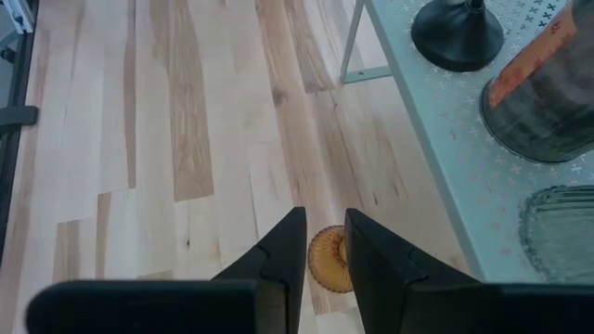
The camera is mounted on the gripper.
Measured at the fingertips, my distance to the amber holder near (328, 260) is 22.5 cm.
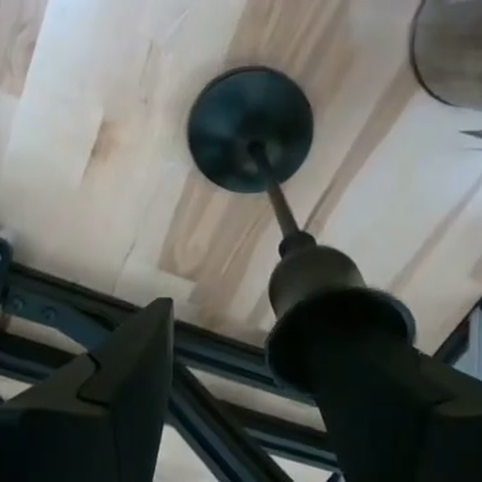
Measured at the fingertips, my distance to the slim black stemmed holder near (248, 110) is 14.9 cm.
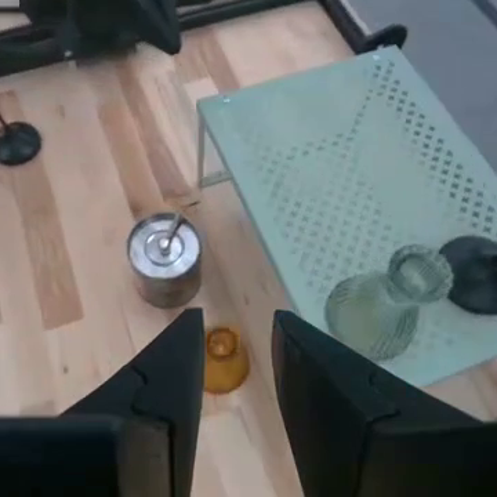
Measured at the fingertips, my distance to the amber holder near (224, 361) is 31.6 cm.
